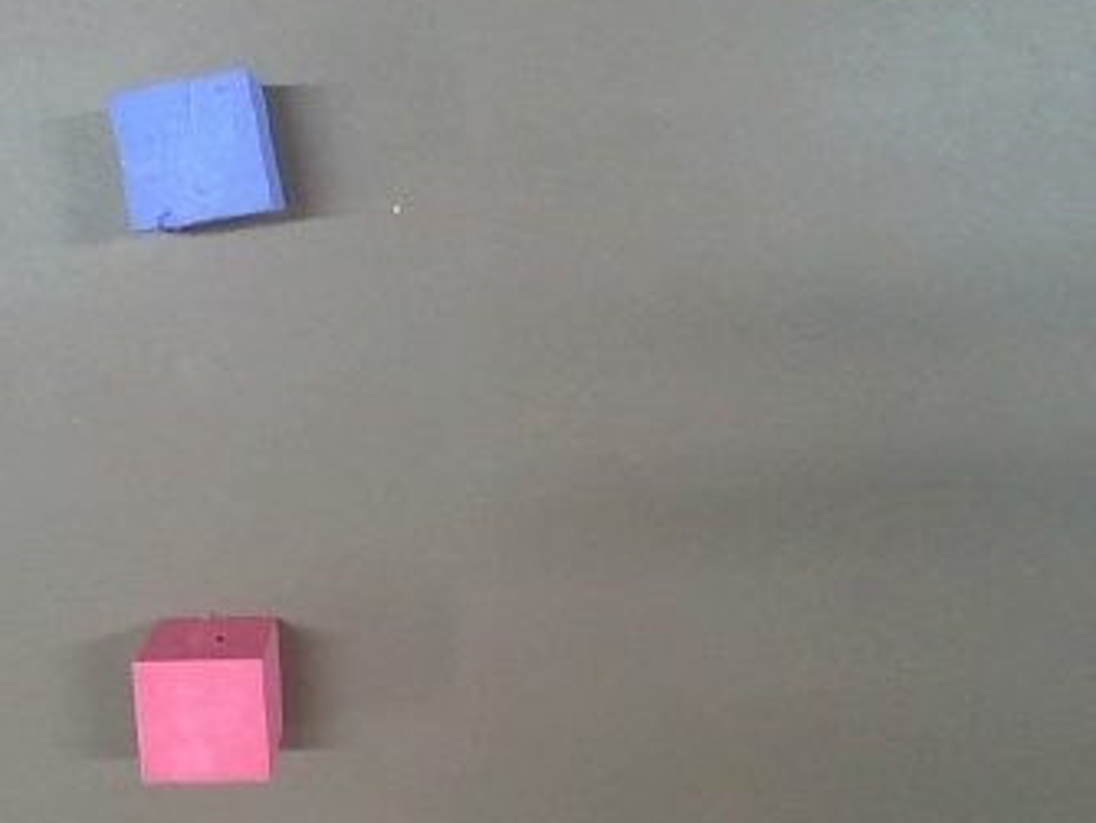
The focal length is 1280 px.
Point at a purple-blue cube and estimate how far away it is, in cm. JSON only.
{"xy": [198, 136], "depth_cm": 53.3}
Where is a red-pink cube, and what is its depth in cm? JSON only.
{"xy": [205, 670], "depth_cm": 57.2}
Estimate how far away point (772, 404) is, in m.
0.601
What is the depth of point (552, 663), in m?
0.627
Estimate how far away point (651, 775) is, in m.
0.635
